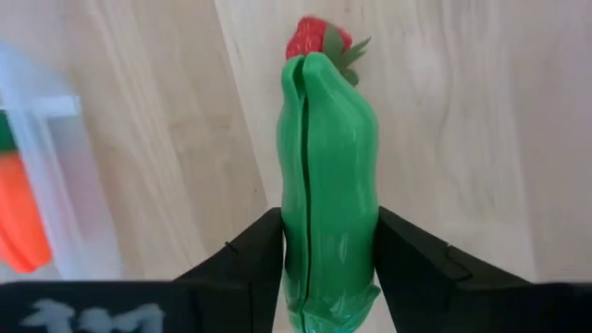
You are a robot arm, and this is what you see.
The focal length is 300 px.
Looking through the camera, point column 405, row 73 is about 17 centimetres away.
The vector from point column 405, row 73 to point column 511, row 109 has a length of 6 centimetres.
By my estimate, point column 346, row 257 is 9 centimetres from the camera.
The estimated depth of point column 511, row 109 from the camera is 16 centimetres.
